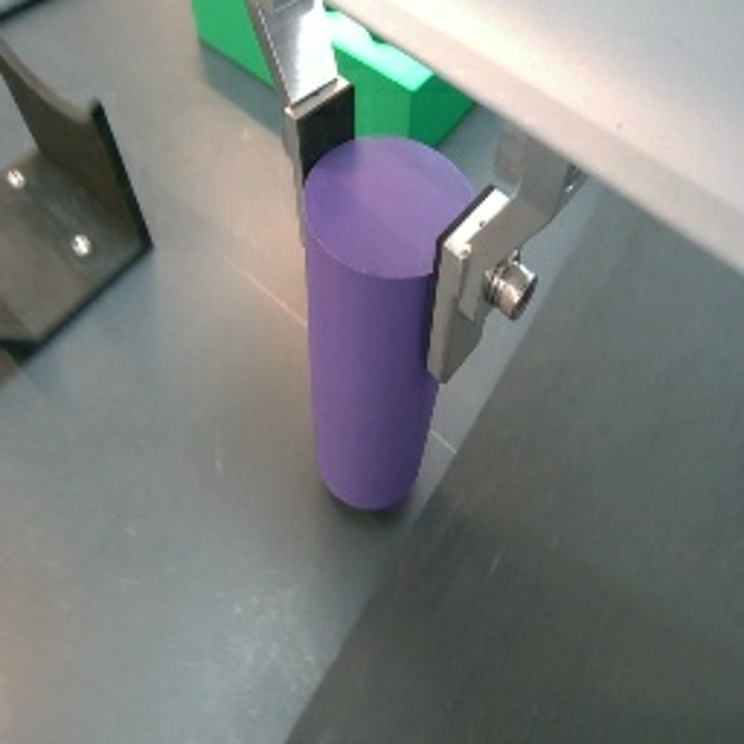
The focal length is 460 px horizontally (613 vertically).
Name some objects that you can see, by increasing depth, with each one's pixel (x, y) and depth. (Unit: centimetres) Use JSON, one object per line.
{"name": "green block", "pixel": [396, 94], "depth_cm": 28.4}
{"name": "black metal bracket", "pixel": [71, 216], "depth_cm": 28.6}

